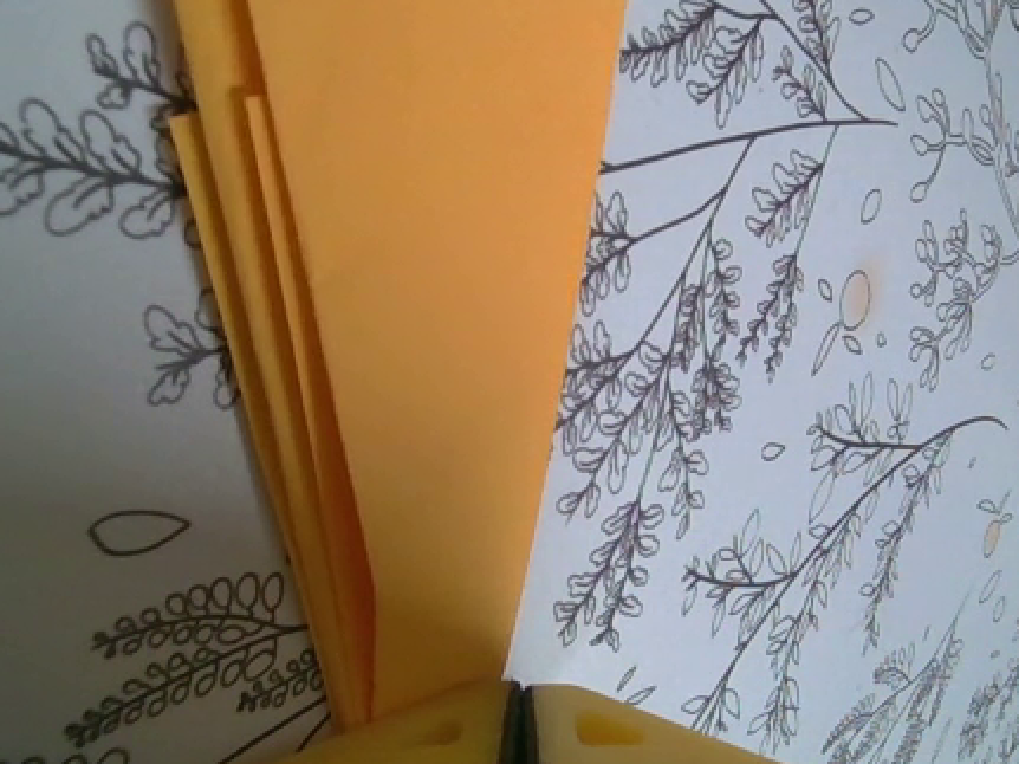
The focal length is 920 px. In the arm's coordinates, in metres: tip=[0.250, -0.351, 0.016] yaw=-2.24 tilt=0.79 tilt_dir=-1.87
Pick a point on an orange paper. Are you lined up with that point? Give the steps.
Orange paper: at (422, 173)
Where the gripper would land if it went straight down: (495, 714)
Error right in the picture: about -0.013 m
Error up in the picture: about 0.053 m
Picture right, in the arm's axes = (cos(yaw), sin(yaw)) = (cos(-2.24), sin(-2.24)) = (-0.620, -0.784)
Picture up, in the arm's axes = (-sin(yaw), cos(yaw)) = (0.784, -0.620)
Move = error right * picture right + error up * picture up = -0.013 * (-0.620, -0.784) + 0.053 * (0.784, -0.620) = (0.050, -0.023) m
Target = tip + move = (0.250, -0.351) + (0.050, -0.023) = (0.300, -0.374) m
Distance to move = sqrt(0.050^2 + (-0.023)^2) = 0.055 m
Lined up (within 0.02 m)? 0.055 >= 0.02, so no
